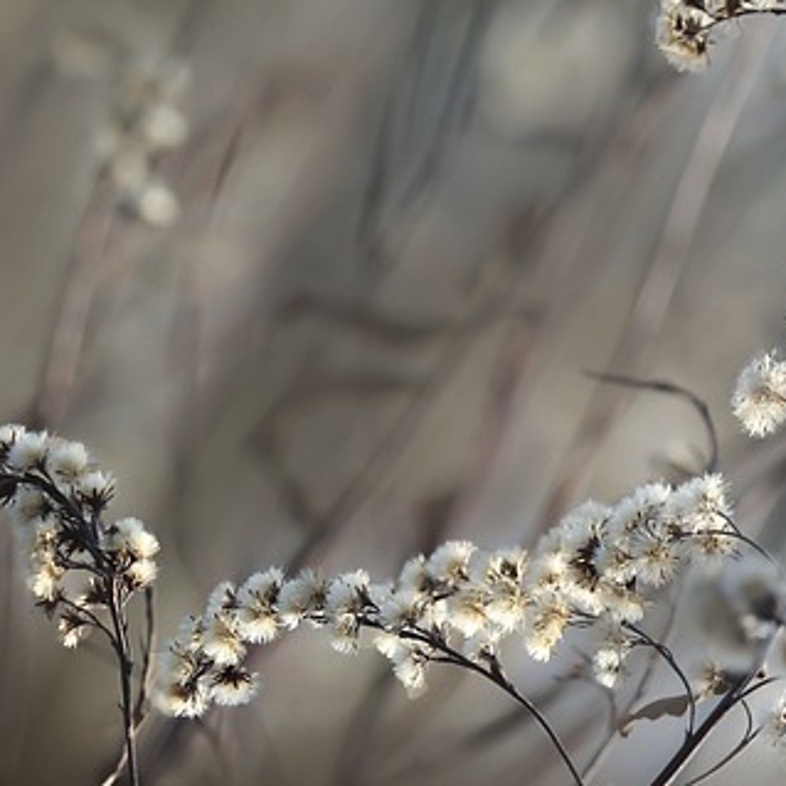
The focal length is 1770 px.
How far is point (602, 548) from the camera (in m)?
0.29
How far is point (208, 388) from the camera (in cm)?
35.8
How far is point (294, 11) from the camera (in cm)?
35.3
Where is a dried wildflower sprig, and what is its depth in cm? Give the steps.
Location: (464, 599)
Endpoints: (158, 668), (735, 535)
Size in pixels = √((735 - 158)² + (668 - 535)²) = 592 px
Real size ≈ 10.0 cm
Distance from the camera = focal length · real size / size in pixels = 1770 · 10.0 / 592 = 29.9 cm
